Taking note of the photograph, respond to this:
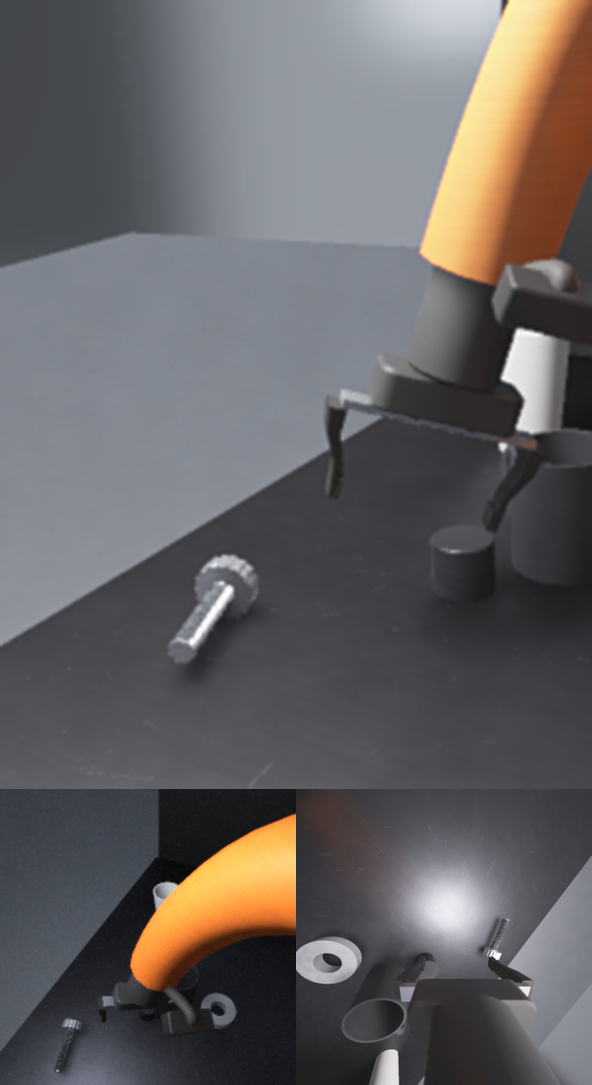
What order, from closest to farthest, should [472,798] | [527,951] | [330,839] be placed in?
[330,839] < [472,798] < [527,951]

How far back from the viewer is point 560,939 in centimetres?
172.3

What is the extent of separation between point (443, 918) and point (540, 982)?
2559 millimetres

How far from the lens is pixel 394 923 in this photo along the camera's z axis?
0.607ft

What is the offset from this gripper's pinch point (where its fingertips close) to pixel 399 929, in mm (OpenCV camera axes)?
(-98, -48, 32)

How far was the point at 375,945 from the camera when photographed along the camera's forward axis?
0.607ft

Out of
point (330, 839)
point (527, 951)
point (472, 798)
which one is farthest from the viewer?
point (527, 951)

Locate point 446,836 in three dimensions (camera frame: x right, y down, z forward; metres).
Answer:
(0.004, -0.162, 0.173)

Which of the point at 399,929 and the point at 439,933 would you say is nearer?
the point at 399,929

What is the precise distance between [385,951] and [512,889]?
295 millimetres

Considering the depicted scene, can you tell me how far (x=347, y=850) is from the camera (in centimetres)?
14.2

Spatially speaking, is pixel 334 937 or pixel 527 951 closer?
pixel 334 937

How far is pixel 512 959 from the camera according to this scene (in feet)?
1.017

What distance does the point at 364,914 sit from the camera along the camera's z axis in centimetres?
16.8

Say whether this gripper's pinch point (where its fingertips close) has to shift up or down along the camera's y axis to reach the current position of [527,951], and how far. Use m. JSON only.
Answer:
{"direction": "down", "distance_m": 0.173}

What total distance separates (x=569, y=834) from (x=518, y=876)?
0.163 m

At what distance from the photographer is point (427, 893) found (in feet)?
0.617

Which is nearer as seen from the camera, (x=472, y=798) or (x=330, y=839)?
(x=330, y=839)

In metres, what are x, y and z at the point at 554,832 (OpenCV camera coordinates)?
(0.241, -0.230, 0.235)

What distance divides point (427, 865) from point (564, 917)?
2.307m

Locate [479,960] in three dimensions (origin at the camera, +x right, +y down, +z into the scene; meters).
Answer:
(0.089, 0.061, 0.271)

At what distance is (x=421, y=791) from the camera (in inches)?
5.86

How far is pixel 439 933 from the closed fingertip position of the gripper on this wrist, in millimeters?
77

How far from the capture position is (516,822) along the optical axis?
0.202m

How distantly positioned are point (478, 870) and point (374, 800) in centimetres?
17.6

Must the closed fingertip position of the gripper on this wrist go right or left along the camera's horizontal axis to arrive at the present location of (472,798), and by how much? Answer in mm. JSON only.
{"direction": "right", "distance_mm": 26}

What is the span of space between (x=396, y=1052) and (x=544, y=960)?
7.582 feet
